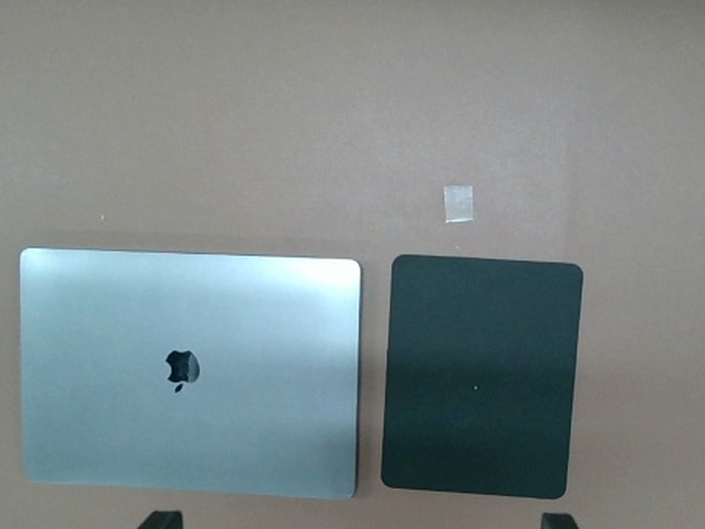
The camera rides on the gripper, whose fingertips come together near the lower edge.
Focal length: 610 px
the laptop at x=189, y=372 depth along approach from the fingertips: 36.3 centimeters
end effector lateral offset to the laptop at x=189, y=372: 17.6 centimeters to the left
